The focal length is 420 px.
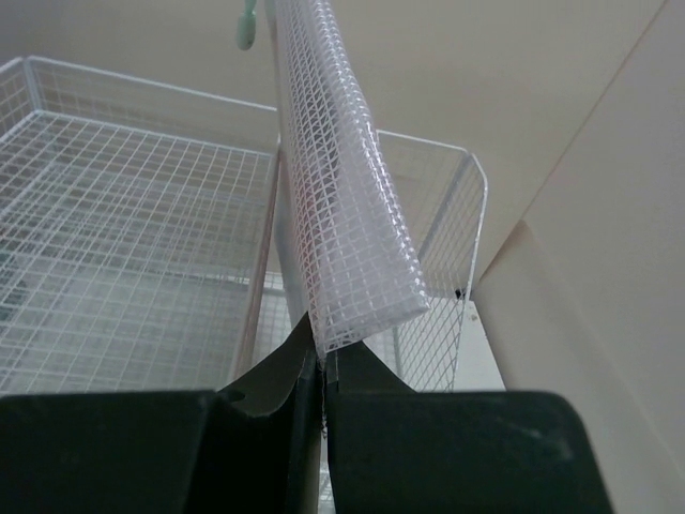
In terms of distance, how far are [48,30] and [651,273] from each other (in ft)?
1.853

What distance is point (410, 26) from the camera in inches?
14.92

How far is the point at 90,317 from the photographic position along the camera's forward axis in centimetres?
45.7

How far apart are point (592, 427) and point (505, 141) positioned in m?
0.306

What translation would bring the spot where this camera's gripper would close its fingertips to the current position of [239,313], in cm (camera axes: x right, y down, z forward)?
(-12.1, 4.4, 35.7)

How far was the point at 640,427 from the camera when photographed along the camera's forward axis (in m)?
0.357

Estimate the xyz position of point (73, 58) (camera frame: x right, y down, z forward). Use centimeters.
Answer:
(-24.8, -18.4, 38.2)

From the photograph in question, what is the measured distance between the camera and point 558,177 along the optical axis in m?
0.491

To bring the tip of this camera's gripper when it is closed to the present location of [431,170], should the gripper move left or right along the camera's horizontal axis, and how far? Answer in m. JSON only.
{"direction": "right", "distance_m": 0.095}

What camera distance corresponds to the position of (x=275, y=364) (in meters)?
0.092

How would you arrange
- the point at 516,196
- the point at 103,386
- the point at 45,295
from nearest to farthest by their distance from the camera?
the point at 103,386
the point at 45,295
the point at 516,196

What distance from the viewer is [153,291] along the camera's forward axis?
498mm

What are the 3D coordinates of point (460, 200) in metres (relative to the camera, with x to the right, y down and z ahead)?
(0.117, -0.060, 0.428)

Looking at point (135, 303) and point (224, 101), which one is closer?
point (224, 101)

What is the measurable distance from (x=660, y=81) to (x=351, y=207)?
413mm

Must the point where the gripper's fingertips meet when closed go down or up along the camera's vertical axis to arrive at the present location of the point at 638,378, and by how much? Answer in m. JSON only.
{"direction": "down", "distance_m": 0.084}

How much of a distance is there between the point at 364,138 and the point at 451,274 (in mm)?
398

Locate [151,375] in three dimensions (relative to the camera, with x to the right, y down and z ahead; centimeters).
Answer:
(-19.8, 11.8, 43.0)

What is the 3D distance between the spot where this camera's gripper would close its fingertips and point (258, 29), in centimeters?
32.6

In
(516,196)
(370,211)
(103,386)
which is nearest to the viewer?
(370,211)

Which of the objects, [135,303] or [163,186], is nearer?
[163,186]

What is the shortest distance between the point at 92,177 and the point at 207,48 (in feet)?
0.560

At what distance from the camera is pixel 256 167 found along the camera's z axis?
41.8 cm

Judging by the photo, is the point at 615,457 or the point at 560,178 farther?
the point at 560,178

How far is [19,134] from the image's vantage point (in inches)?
13.79

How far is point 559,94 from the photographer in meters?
0.431

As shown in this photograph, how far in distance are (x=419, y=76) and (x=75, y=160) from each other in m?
0.341
